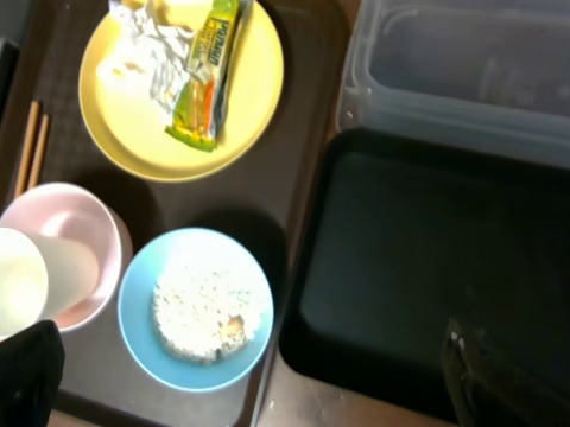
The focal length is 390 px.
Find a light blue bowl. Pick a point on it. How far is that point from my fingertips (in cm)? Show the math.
Where the fingertips would meet: at (243, 353), depth ~ 9.5 cm
Light blue bowl: at (185, 243), depth ~ 31.6 cm
Ahead = object depth - fingertip depth = 31.6 - 9.5 = 22.1 cm
Right of the fingertips ~ -4.8 cm
Down from the fingertips ~ -0.9 cm
Total distance = sqrt(ahead**2 + right**2 + down**2) = sqrt(22.1**2 + (-4.8)**2 + (-0.9)**2) = 22.6 cm
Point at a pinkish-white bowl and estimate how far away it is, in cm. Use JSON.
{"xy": [56, 211], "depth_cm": 33.1}
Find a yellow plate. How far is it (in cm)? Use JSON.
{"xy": [125, 125], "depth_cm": 35.3}
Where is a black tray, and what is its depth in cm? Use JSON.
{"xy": [468, 236], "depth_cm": 29.9}
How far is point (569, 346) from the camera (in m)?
0.281
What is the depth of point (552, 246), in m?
0.288
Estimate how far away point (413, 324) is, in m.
0.302
